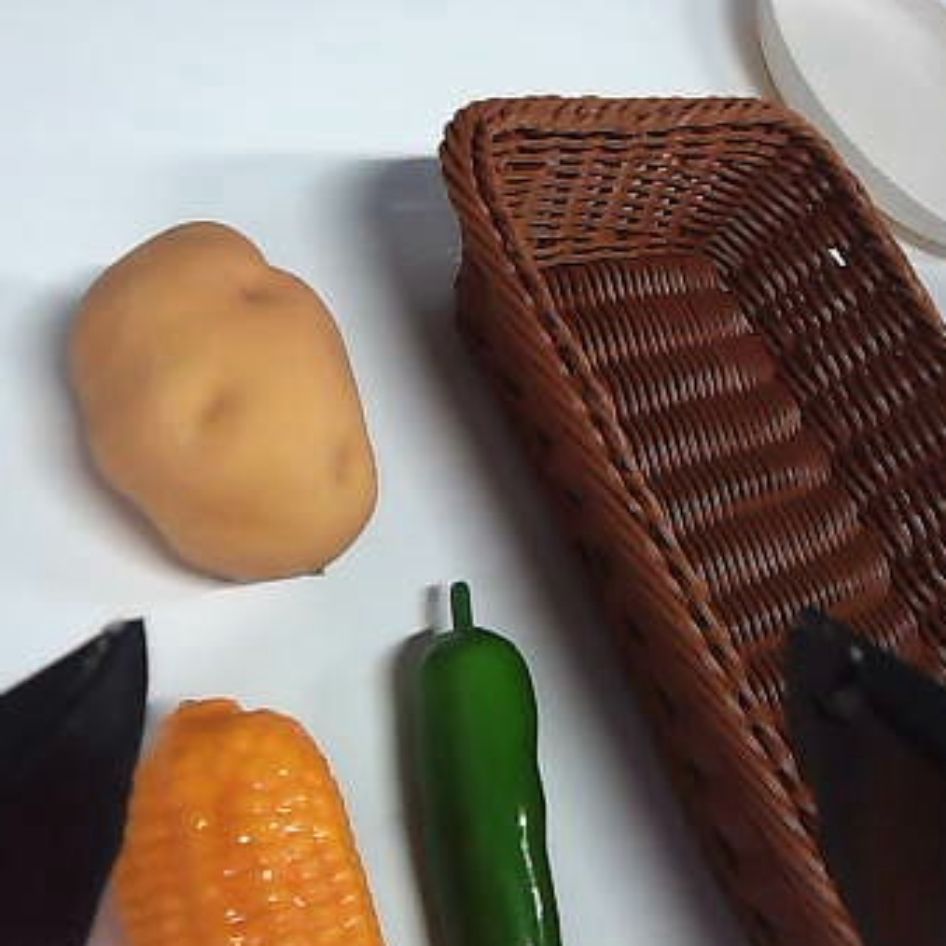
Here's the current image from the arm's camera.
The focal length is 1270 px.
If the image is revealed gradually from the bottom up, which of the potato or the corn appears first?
the corn
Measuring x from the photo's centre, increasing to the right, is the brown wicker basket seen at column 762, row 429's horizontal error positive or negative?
positive
